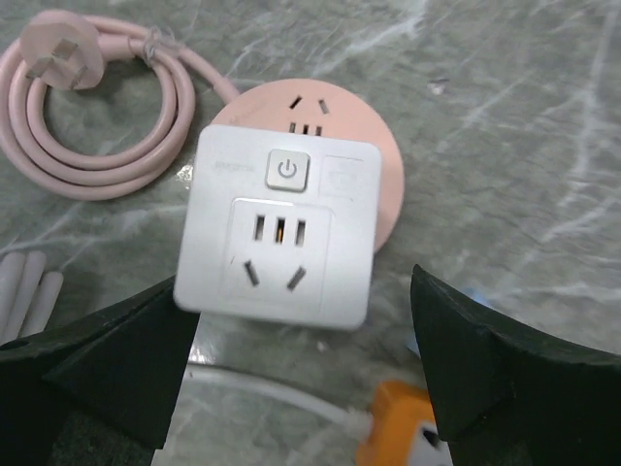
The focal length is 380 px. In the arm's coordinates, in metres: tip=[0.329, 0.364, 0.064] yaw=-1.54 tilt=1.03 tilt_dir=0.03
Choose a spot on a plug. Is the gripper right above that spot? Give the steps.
Plug: pixel (278, 232)
Where the gripper would land: (303, 278)
Error right in the image: about -0.007 m
Error up in the image: about 0.012 m
Image right, in the arm's axes = (cos(yaw), sin(yaw)) = (cos(-1.54), sin(-1.54)) = (0.031, -1.000)
Image up, in the arm's axes = (-sin(yaw), cos(yaw)) = (1.000, 0.031)
Move = error right * image right + error up * image up = -0.007 * (0.031, -1.000) + 0.012 * (1.000, 0.031) = (0.012, 0.007) m
Goal = tip + move = (0.329, 0.364) + (0.012, 0.007) = (0.341, 0.371) m
Length of the move = sqrt(0.012^2 + 0.007^2) = 0.014 m
Lined up (within 0.02 m)? 0.014 < 0.02, so yes
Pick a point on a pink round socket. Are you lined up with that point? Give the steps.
Pink round socket: pixel (294, 106)
Where the gripper would land: (303, 278)
Error right in the image: about -0.006 m
Error up in the image: about 0.083 m
Image right, in the arm's axes = (cos(yaw), sin(yaw)) = (cos(-1.54), sin(-1.54)) = (0.031, -1.000)
Image up, in the arm's axes = (-sin(yaw), cos(yaw)) = (1.000, 0.031)
Move = error right * image right + error up * image up = -0.006 * (0.031, -1.000) + 0.083 * (1.000, 0.031) = (0.083, 0.009) m
Goal = tip + move = (0.329, 0.364) + (0.083, 0.009) = (0.412, 0.373) m
Length of the move = sqrt(0.083^2 + 0.009^2) = 0.083 m
Lined up (within 0.02 m)? 0.083 >= 0.02, so no
